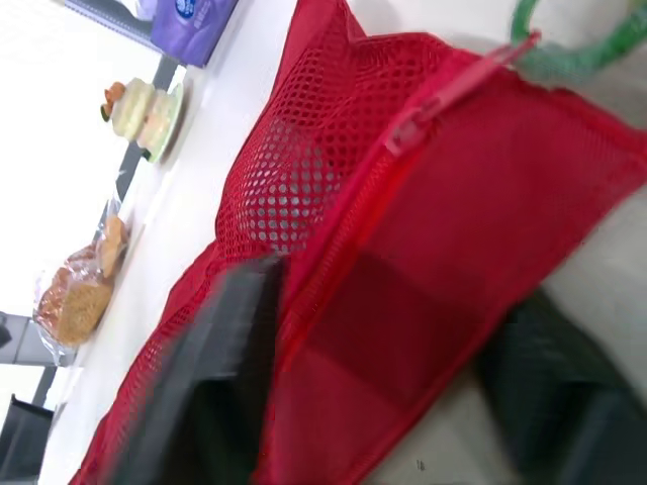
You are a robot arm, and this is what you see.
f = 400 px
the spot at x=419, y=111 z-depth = 8.6 cm.
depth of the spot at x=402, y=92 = 11.0 cm.
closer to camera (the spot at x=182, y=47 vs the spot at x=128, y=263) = The spot at x=182, y=47.
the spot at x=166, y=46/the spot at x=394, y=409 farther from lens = The spot at x=166, y=46.
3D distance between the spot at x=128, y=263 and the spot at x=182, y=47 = 27.2 cm.
